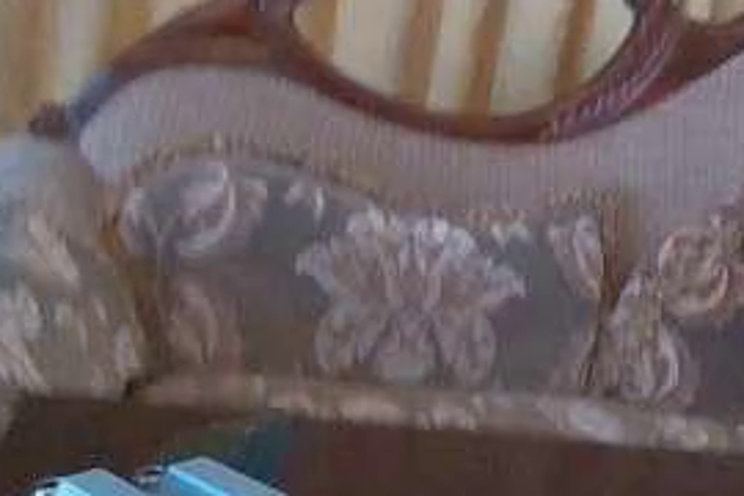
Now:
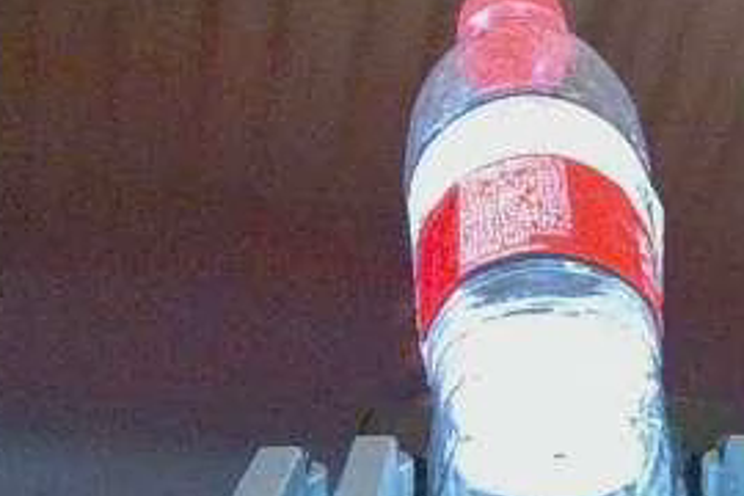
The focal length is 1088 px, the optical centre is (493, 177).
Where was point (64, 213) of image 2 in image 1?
out of view
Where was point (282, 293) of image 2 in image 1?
out of view
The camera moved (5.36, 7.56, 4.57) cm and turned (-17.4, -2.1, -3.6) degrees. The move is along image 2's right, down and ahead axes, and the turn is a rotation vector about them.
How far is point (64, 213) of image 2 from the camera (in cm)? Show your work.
Match in image 1: out of view, so can't triangulate
Depth ≈ 30.6 cm
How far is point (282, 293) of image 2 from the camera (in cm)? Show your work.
Match in image 1: out of view, so can't triangulate
Depth ≈ 29.8 cm
